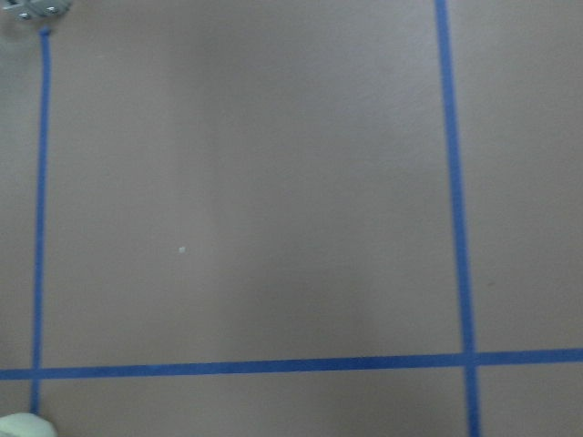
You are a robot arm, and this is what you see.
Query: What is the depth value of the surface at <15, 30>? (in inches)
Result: ~18.0 in
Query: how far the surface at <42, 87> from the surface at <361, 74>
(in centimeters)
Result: ~33.1 cm
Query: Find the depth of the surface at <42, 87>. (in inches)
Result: ~17.3 in
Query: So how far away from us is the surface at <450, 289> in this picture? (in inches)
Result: ~13.4 in
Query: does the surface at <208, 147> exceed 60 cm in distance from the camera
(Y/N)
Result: N
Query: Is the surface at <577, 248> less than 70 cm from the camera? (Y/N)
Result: Y
